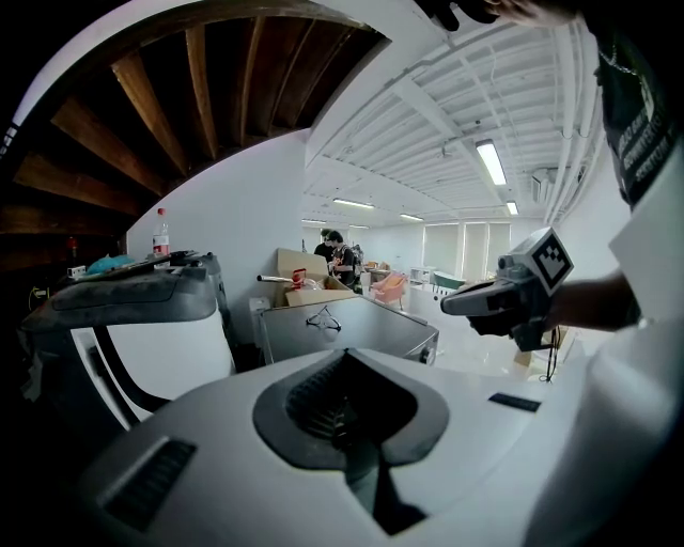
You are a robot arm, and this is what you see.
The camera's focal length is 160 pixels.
Q1. Looking at this photo, is the surface at x=398, y=162 farther from the camera than the surface at x=400, y=254? Return a boolean.
A1. false

Q2. How far into the scene is the surface at x=284, y=308, counting from the camera? A rough figure will do.
A2. ~76 cm

Q3. Measure how far the surface at x=398, y=162 and the surface at x=466, y=222 are from each other. A rough figure will do.
A3. ~436 cm

Q4. In this photo, does the surface at x=266, y=251 lie less than 200 cm from the point the shot was taken from? Return a boolean.
A4. true

